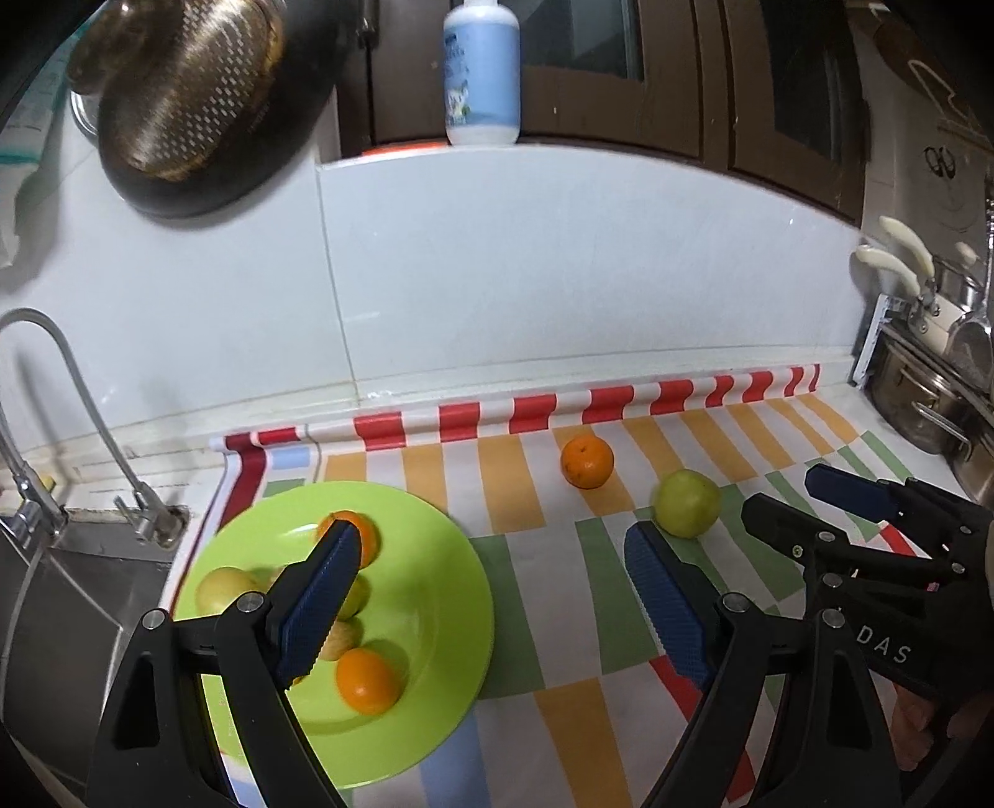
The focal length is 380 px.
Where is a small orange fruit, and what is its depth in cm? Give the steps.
Location: (584, 461)
Edge pixels: (587, 434), (587, 489)
Size in the image = 489 − 434 = 55 px
Real size ≈ 4.2 cm
Depth = focal length × real size ÷ size in the image = 380 × 4.2 ÷ 55 = 29.0 cm
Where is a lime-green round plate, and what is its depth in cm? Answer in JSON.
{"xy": [426, 615], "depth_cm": 20.4}
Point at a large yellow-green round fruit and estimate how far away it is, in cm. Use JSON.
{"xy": [688, 500], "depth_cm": 22.8}
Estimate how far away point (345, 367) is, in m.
0.31
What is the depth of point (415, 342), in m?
0.31
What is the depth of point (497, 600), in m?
0.22
